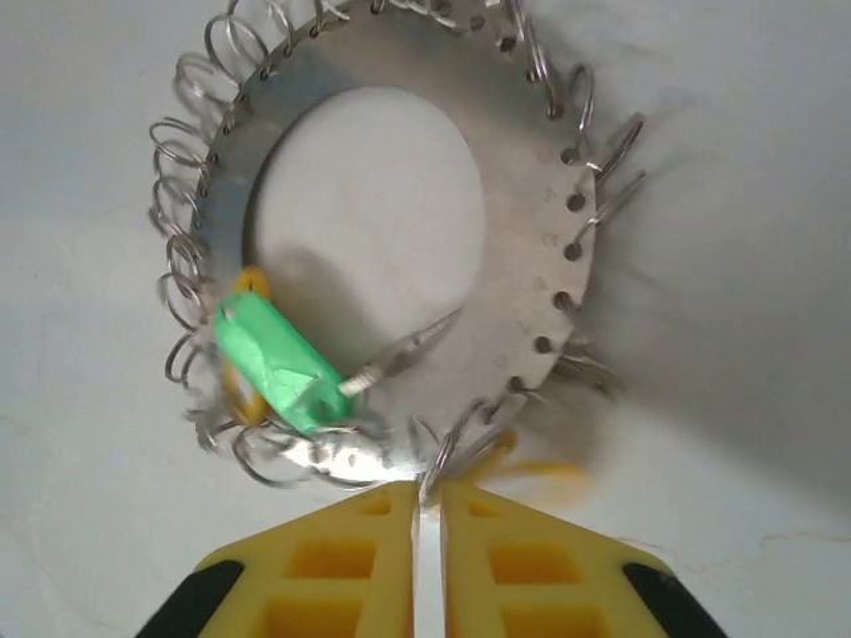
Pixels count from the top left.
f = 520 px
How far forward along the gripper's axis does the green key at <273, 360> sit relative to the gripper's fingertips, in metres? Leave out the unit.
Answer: 0.057
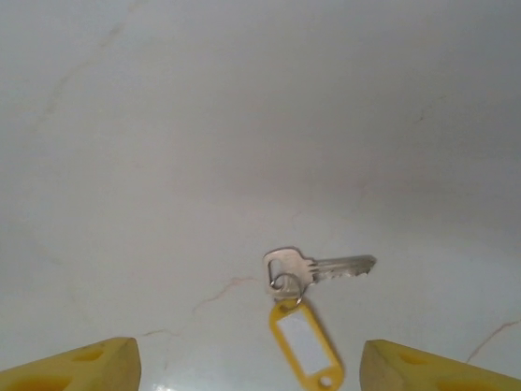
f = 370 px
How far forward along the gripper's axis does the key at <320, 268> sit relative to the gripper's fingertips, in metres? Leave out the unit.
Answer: 0.080
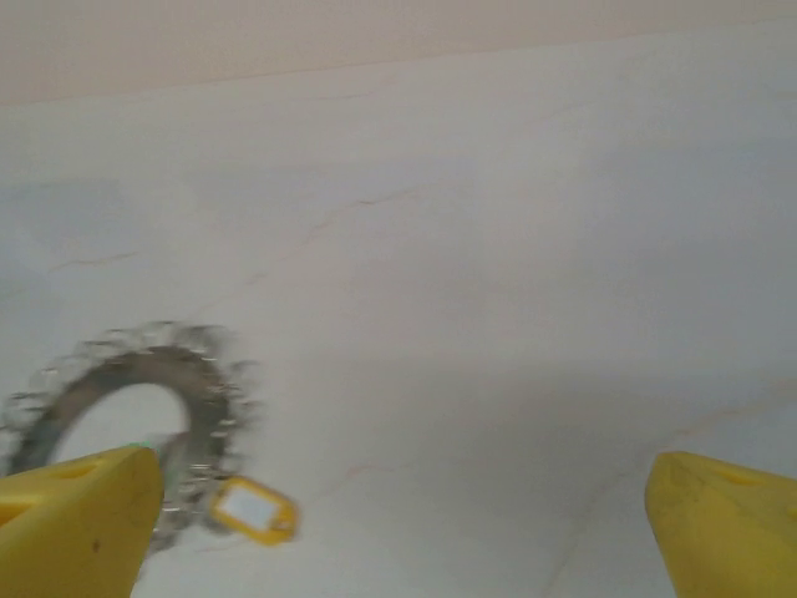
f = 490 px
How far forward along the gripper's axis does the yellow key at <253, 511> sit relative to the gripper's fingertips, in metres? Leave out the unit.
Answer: 0.101
